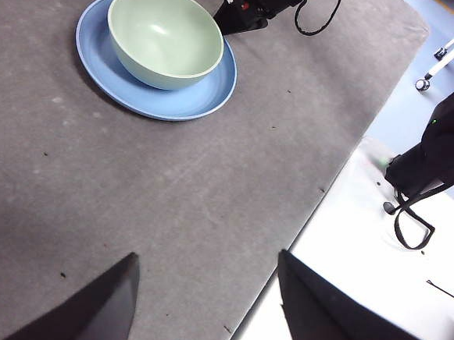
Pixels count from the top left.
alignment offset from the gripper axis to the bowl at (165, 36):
2.4in to the left, then 3.2in up
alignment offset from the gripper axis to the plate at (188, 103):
1.1in to the left, then 0.1in up
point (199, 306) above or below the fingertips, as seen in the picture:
below
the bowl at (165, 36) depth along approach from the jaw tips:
16.4in
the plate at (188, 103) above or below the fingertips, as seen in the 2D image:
above
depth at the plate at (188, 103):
17.6in
